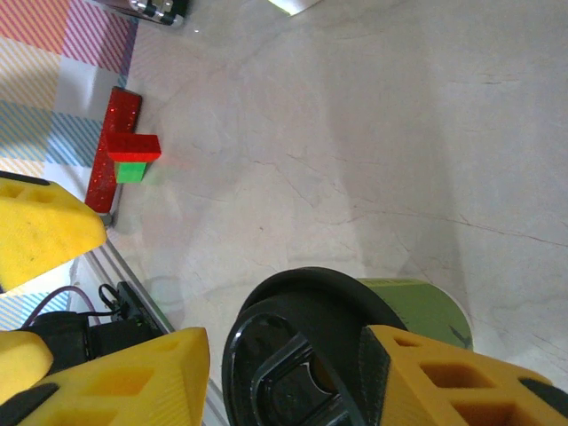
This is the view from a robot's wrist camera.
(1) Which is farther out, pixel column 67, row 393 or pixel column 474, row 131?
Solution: pixel column 474, row 131
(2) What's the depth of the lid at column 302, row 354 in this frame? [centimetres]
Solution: 11.7
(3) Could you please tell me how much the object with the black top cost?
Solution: I'm afraid its price can't be told from the photo.
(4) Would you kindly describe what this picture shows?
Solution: Yellow gripper fingers are near a green object with a glossy black top on a pale, marble-like surface, with red and green blocks and a colourful checked cloth to the left.
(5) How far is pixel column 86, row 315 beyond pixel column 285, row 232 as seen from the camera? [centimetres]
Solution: 11.6
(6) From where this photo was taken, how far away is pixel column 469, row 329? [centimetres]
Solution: 19.4
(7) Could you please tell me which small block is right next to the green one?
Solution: A small red block is right next to the green one.
